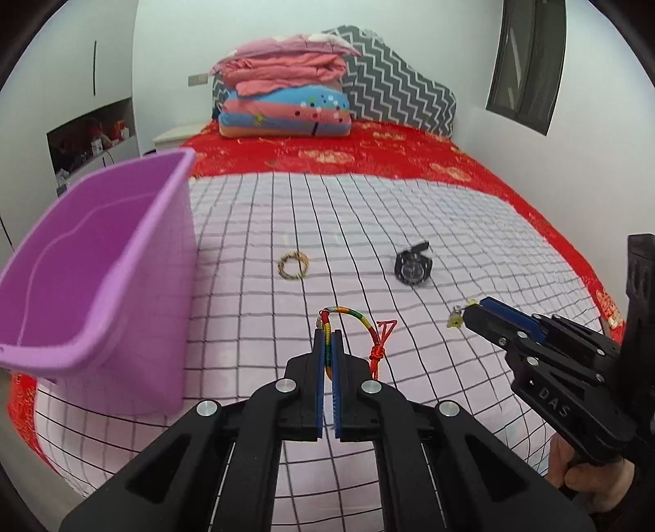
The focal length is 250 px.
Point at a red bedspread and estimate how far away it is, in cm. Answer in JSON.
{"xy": [369, 152], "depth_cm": 101.0}
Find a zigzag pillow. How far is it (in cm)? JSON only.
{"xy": [401, 94], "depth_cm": 143.2}
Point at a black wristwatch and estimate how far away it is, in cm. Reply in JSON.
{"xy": [414, 267], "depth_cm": 40.7}
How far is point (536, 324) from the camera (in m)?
0.129
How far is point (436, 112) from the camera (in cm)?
151.9
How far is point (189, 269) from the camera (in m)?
0.334
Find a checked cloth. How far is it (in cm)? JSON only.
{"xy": [471, 229], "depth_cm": 59.3}
